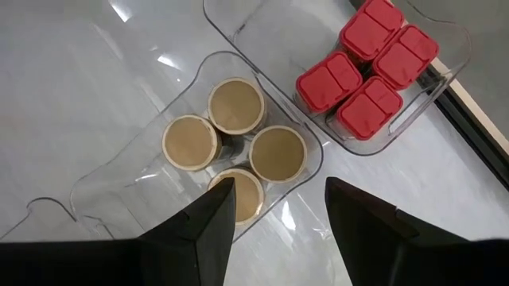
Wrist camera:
Operator: What's the gripper-frame vertical offset between the gripper's line and the red containers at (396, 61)? Roughly is fine.
Robot: up by 4 cm
Operator: What's the camera's distance to the jars? Roughly is fine.
Robot: approx. 26 cm
Operator: How far away along the pointing direction is the red containers from the gripper fingertips? Roughly is fine.
Robot: approx. 20 cm
Operator: side-to-side offset of the red containers from fingertips
Roughly is fine.
Robot: right by 14 cm
Operator: Tell me the sideways offset of the jars relative to the end effector. Roughly is fine.
Robot: left by 3 cm
